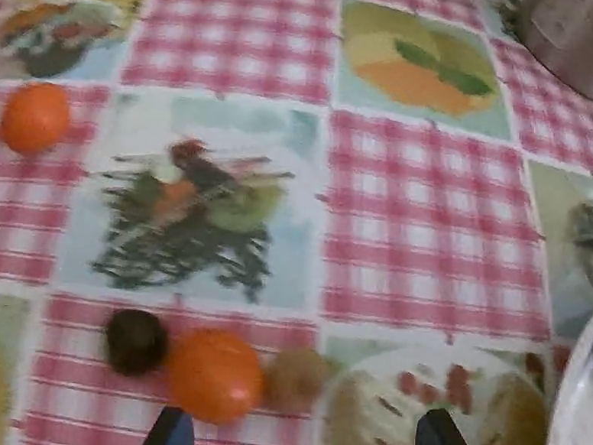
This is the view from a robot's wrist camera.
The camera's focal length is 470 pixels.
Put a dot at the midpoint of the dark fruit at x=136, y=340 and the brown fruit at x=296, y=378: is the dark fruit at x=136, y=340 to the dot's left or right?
left
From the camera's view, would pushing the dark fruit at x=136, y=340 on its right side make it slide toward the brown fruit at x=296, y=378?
no
